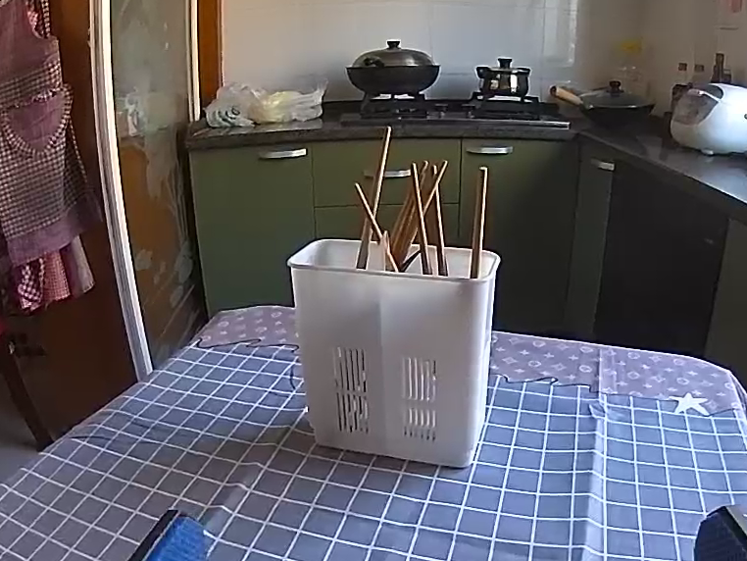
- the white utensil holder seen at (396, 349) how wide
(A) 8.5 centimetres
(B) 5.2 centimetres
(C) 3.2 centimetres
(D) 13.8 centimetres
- (D)
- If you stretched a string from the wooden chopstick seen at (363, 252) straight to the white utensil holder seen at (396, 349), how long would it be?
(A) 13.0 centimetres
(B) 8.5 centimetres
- (B)
